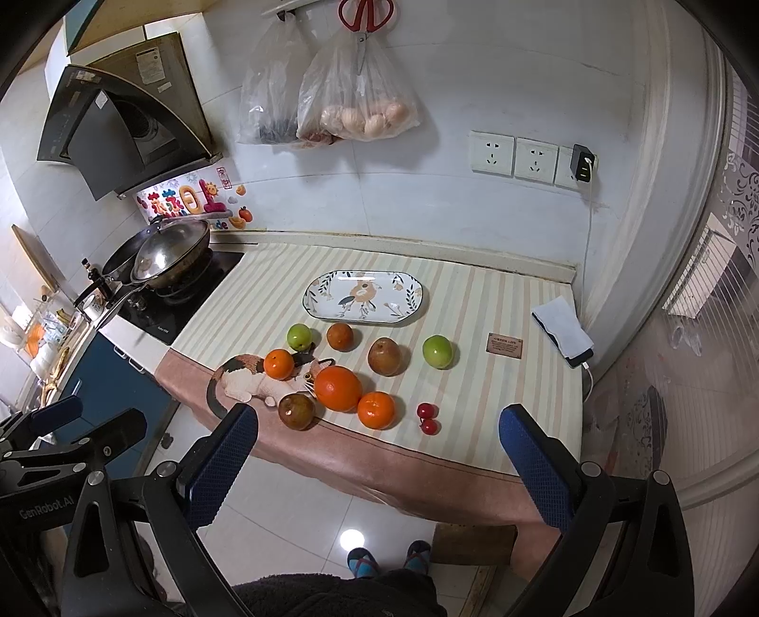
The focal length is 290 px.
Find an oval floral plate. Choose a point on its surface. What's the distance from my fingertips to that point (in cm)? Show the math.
Where the fingertips would meet: at (380, 403), depth ~ 12.9 cm
Oval floral plate: at (341, 294), depth ~ 69.3 cm
Forward = object depth - fingertip depth = 69.3 - 12.9 = 56.4 cm
Right of the fingertips ~ -8.8 cm
Down from the fingertips ~ -10.4 cm
Straight-line distance = sqrt(forward**2 + right**2 + down**2) = sqrt(56.4**2 + (-8.8)**2 + (-10.4)**2) = 58.0 cm
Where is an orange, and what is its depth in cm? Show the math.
Location: (338, 390)
Opposite edges: (315, 377), (359, 399)
Size in pixels = sqrt((359 - 315)**2 + (399 - 377)**2) = 49 px
Real size ~ 8.3 cm
Depth = focal length * real size / size in pixels = 290 * 8.3 / 49 = 49.1 cm
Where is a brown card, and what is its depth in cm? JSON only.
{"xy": [504, 345], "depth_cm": 54.9}
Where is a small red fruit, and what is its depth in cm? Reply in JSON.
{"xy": [428, 425], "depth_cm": 45.5}
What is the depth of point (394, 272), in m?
0.689
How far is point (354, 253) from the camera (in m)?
0.806
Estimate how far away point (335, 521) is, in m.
1.000
